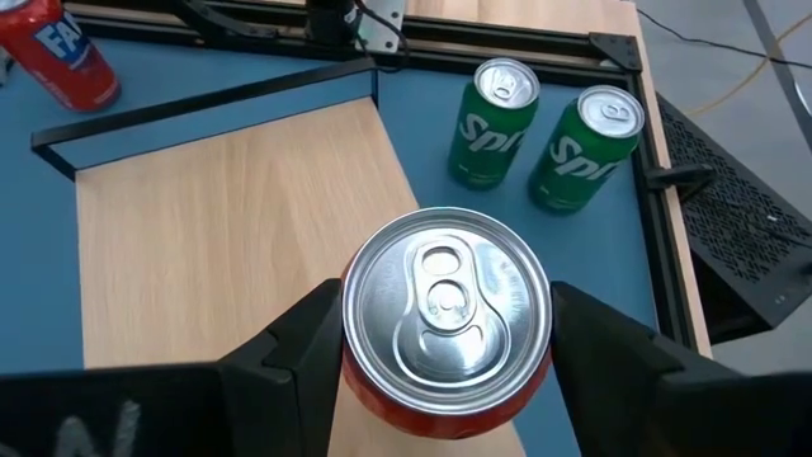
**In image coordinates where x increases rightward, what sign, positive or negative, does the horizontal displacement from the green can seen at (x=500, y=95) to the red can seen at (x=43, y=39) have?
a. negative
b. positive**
a.

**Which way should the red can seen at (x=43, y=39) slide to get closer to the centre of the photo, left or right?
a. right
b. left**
a.

